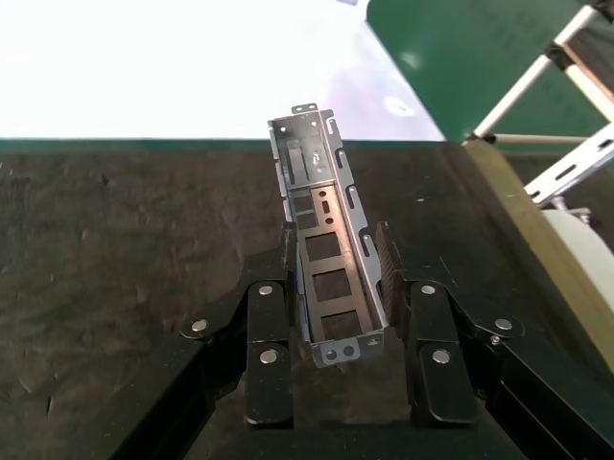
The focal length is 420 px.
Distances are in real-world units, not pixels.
Pixel <58, 31> and pixel <364, 53> sit about 38.5 centimetres from each other.
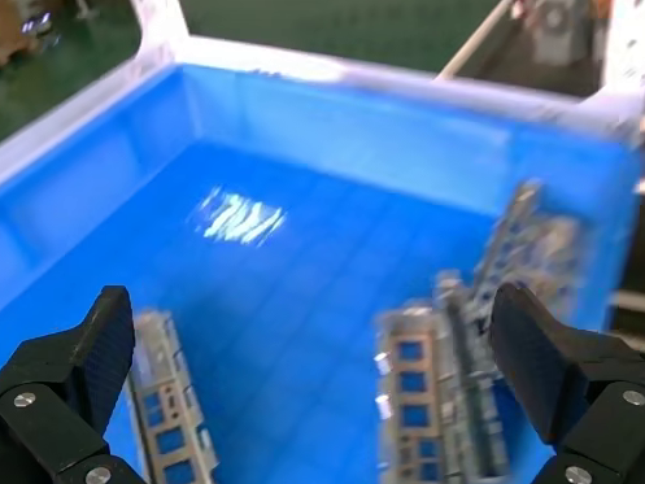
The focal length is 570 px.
Pixel <401, 274> and pixel <274, 327> sit about 9.2 centimetres from each other.
